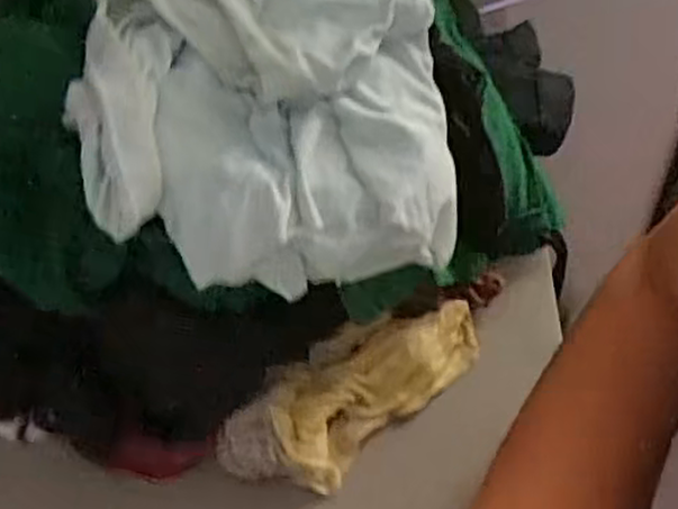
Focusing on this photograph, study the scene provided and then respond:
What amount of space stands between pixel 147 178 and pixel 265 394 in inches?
5.28

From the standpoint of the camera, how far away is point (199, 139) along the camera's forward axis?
1.097 feet

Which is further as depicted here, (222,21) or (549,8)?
(549,8)

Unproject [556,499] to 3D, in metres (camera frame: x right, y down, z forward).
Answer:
(0.089, 0.100, 0.344)

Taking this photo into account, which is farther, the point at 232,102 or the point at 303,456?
the point at 303,456

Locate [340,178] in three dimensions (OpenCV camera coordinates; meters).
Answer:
(0.000, -0.031, 0.345)

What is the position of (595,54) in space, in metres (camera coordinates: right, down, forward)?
(0.216, -0.169, 0.699)

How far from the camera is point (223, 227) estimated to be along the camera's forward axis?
33.9cm

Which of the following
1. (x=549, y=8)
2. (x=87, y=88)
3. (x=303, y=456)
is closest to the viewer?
(x=87, y=88)

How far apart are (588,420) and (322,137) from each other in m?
0.160

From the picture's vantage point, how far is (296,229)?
0.337m

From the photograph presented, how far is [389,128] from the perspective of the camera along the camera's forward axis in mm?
351

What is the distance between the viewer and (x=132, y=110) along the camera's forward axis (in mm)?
326

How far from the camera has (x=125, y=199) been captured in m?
0.322

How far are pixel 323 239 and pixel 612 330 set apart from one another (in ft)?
0.407

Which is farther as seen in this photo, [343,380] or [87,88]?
[343,380]

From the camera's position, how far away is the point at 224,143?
33.8cm

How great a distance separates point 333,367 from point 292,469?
0.052 meters

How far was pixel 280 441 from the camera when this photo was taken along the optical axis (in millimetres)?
402

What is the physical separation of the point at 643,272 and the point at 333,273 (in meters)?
0.126

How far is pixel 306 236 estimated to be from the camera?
0.338 meters

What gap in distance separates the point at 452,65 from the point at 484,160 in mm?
53

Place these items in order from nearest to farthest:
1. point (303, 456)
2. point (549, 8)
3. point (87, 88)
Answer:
point (87, 88)
point (303, 456)
point (549, 8)
